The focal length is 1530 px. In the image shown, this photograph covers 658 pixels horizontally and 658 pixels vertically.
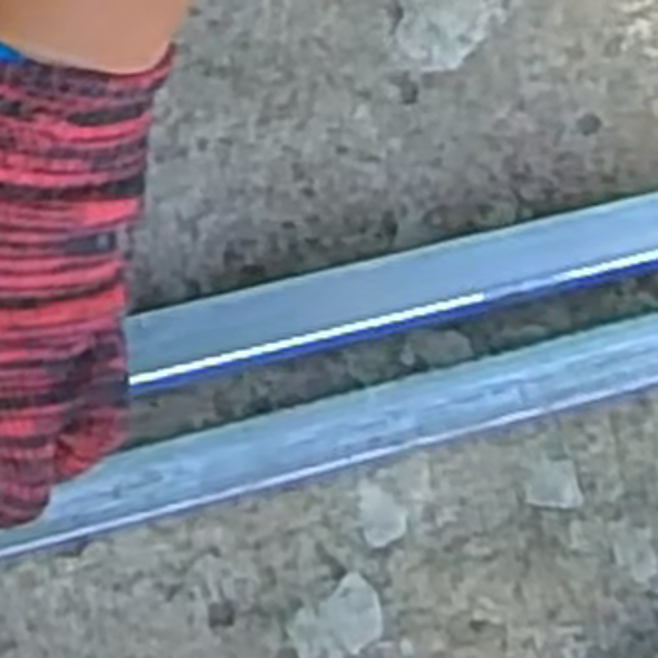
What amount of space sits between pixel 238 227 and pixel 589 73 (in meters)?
0.121

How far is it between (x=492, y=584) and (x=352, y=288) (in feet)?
0.304

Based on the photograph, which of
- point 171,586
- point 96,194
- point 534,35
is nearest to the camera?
point 96,194

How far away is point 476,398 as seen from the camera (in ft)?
1.419

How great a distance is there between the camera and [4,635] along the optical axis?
17.01 inches

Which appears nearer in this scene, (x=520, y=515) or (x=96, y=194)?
(x=96, y=194)

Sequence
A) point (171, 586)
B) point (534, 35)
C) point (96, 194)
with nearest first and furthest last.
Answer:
point (96, 194)
point (171, 586)
point (534, 35)

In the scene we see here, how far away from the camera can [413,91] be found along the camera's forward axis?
0.475 m

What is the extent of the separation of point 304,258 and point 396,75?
6.6cm

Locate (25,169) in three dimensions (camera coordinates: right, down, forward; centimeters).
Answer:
(-7.6, -4.0, 38.1)

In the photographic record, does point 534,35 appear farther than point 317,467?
Yes

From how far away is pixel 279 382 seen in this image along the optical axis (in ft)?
1.479

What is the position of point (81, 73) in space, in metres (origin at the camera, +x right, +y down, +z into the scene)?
(-0.061, -0.063, 0.374)

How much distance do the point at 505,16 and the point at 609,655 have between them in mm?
196

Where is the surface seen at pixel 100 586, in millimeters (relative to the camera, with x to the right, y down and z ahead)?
(-65, 73, 436)

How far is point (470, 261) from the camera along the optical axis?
1.439 ft

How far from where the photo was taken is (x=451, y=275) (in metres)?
0.439

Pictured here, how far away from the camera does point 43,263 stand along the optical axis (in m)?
0.391

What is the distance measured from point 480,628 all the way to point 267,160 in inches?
5.97

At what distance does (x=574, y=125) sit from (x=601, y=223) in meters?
0.046

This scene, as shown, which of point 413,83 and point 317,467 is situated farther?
point 413,83

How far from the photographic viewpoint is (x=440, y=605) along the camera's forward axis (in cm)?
44.1

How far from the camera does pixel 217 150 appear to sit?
0.468 meters
